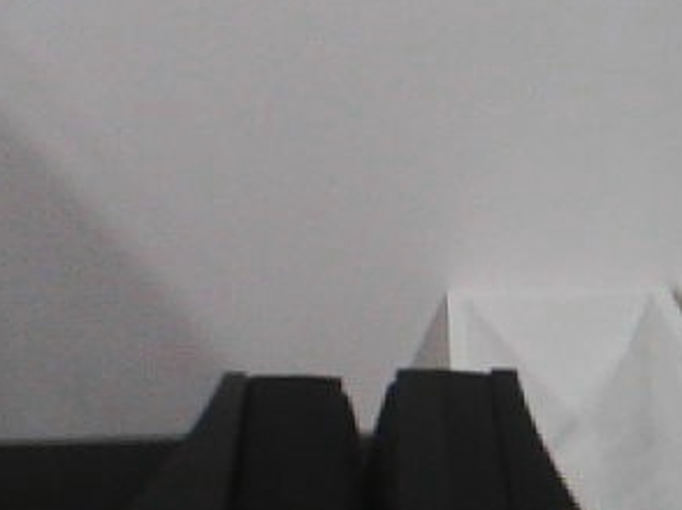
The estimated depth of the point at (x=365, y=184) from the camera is 81.1 cm.
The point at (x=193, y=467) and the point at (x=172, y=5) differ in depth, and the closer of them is the point at (x=193, y=467).
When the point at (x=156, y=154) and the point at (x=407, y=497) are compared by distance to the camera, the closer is the point at (x=407, y=497).
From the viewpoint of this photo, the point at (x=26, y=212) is 82.7 cm away.
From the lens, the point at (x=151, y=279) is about 84.2 cm away.
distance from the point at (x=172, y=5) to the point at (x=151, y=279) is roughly 20.0 cm
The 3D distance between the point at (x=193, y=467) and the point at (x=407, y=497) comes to 1.8 cm.
